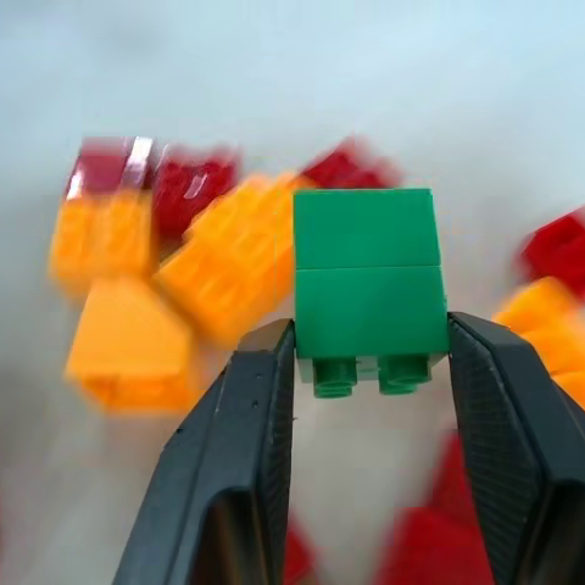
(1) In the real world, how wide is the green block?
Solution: About 31 mm.
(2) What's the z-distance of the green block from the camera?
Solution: About 99 mm.
